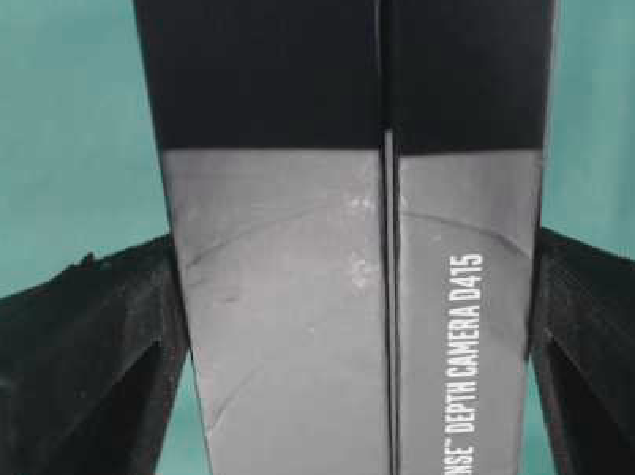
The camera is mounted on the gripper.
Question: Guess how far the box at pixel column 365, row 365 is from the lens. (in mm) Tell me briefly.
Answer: The distance between the lens and the box at pixel column 365, row 365 is 155 mm.

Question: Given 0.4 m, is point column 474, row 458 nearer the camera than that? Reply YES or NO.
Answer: YES

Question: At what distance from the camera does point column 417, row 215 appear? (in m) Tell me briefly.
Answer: Point column 417, row 215 has a depth from the camera of 0.142 m.

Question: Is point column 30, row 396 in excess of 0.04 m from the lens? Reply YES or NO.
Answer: YES

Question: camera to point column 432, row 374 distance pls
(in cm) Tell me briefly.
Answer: The z-distance from the camera to point column 432, row 374 is 15.6 cm.

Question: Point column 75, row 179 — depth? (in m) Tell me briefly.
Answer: From where the picture was taken, point column 75, row 179 is about 0.332 m away.

